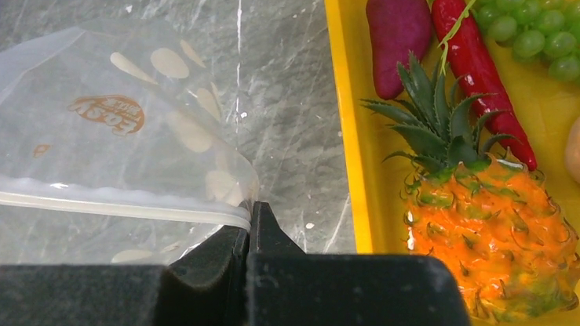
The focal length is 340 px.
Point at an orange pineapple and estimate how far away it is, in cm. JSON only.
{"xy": [486, 222], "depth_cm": 19.3}
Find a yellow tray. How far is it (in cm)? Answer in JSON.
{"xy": [550, 103], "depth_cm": 26.8}
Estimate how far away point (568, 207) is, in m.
0.255
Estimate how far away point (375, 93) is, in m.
0.314
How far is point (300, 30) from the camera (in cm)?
36.8
